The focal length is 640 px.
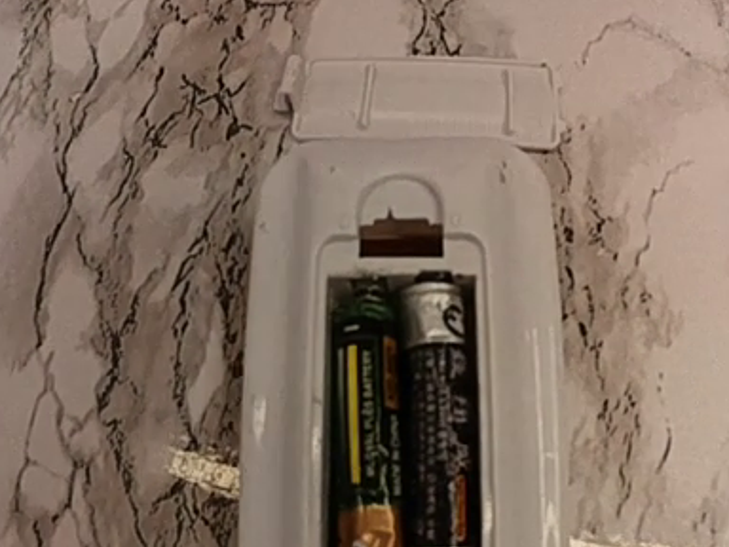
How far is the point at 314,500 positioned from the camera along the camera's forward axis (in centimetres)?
8.5

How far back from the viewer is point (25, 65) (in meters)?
0.161

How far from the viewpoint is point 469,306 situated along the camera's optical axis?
0.091 metres

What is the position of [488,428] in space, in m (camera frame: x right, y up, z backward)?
(0.017, -0.021, -0.084)

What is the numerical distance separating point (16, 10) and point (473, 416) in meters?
0.186

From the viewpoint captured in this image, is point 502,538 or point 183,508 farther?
point 183,508

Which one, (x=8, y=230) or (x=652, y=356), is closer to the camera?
(x=652, y=356)

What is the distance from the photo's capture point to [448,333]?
0.090 meters

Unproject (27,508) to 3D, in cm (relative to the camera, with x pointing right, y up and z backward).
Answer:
(-6.7, -4.4, -10.9)

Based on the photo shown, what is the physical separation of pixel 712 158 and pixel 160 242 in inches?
4.64

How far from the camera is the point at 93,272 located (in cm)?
12.8

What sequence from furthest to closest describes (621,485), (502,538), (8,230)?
1. (8,230)
2. (621,485)
3. (502,538)

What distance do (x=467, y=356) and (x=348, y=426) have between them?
20mm

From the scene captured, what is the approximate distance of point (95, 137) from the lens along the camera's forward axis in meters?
0.144

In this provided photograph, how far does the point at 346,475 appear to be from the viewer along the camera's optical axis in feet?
0.282

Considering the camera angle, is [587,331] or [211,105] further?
[211,105]

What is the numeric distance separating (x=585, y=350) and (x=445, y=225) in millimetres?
37

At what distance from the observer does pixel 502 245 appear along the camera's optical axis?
93mm

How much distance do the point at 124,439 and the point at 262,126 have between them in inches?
2.82

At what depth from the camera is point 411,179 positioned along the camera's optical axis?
0.325 ft

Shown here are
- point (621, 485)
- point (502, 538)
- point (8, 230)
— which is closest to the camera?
point (502, 538)

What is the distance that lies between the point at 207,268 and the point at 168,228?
0.55 inches

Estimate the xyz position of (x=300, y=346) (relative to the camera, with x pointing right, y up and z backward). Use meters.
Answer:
(-0.009, -0.011, -0.093)
